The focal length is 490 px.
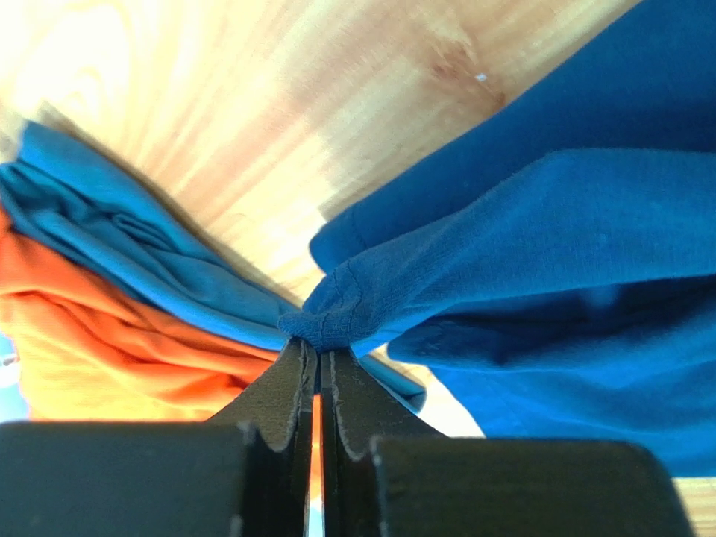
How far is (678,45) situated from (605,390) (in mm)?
129

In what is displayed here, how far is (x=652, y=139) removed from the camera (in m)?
0.139

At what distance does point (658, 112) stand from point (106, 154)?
0.210 m

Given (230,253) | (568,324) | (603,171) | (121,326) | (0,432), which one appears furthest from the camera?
(230,253)

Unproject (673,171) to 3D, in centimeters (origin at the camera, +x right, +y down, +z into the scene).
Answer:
(7.8, -2.4, 12.5)

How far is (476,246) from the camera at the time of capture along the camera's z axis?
140 mm

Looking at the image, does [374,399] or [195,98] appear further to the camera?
[195,98]

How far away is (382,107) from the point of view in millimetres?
161

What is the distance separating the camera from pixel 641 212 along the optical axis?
13.4 centimetres

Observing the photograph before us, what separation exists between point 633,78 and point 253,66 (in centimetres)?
11.4

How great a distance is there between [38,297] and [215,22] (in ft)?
0.448

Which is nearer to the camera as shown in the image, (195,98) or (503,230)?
(503,230)

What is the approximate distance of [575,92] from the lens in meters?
0.138

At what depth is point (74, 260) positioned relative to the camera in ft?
0.681

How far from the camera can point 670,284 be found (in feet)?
0.523

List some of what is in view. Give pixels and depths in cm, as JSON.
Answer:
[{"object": "orange shirt", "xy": [96, 335], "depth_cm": 20.8}, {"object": "blue shirt", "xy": [130, 252], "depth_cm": 21.2}]

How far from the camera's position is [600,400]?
202 millimetres

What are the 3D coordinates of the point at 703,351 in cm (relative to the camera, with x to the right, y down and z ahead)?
(10.9, 2.6, 16.0)
